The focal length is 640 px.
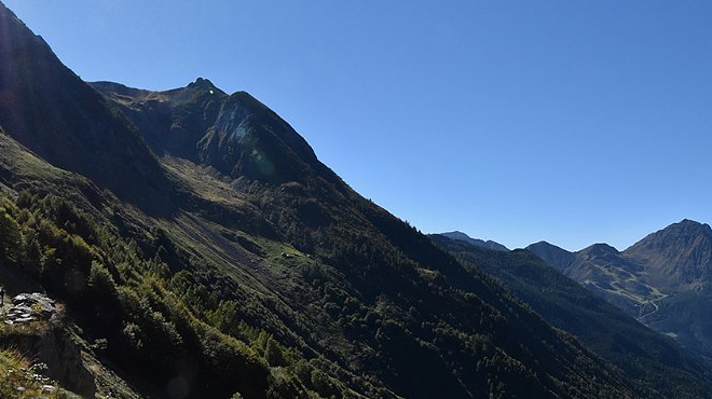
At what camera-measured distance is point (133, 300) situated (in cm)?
7922

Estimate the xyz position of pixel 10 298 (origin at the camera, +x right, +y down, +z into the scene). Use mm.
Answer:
(-22931, 6262, 53747)

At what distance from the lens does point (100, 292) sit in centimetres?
7825

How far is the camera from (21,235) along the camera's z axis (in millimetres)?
74538

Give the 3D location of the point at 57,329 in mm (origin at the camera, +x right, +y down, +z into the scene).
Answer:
(-15495, 6727, 42004)

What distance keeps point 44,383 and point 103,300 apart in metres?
44.8

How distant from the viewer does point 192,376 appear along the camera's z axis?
6893 cm

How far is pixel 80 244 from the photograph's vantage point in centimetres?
8811

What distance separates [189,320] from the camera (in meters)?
87.4

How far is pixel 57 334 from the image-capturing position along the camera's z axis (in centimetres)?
4182

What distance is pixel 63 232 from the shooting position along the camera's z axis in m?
89.0

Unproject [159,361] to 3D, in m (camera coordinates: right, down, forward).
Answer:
(-16.84, 14.59, 69.17)

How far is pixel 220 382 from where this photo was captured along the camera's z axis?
7513cm
